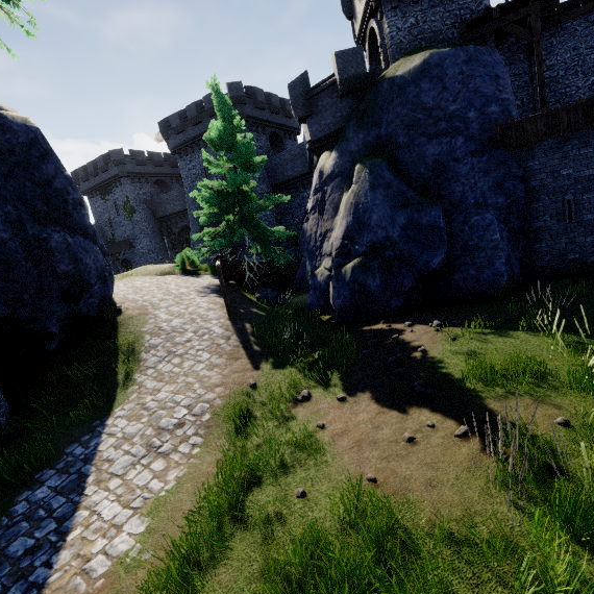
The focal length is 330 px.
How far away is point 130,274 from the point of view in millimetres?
20436

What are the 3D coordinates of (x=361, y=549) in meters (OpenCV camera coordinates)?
(0.77, 3.00, 4.09)

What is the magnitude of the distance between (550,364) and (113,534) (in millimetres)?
8214

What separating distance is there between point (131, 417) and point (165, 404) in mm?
821

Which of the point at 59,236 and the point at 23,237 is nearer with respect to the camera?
the point at 23,237

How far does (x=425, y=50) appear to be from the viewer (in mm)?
14130

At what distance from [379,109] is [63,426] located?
1623 centimetres

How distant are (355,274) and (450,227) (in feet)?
12.7

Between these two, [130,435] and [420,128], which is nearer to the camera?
[130,435]

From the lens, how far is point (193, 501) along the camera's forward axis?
5.46m

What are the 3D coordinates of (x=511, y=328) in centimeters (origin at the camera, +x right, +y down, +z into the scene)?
(554, 81, 857)

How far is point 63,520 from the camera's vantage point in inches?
225

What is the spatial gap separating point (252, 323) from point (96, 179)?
4331 cm

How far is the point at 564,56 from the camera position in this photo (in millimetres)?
15224

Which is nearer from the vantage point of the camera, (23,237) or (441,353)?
(441,353)

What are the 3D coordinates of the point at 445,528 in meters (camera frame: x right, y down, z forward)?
(1.79, 2.77, 4.10)

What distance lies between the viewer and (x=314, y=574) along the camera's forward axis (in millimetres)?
3940

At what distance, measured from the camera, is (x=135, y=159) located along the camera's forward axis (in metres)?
42.0

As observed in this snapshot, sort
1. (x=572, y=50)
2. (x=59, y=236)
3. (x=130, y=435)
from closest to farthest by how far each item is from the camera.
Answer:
1. (x=130, y=435)
2. (x=59, y=236)
3. (x=572, y=50)

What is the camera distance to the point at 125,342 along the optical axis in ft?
36.5

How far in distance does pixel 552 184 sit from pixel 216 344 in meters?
12.9

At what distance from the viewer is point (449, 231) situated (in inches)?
477

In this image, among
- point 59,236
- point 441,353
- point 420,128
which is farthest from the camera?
point 420,128
